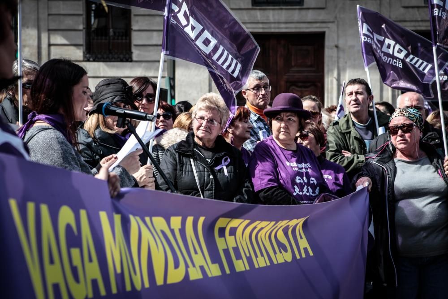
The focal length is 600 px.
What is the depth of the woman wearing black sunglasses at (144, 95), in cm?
578.1
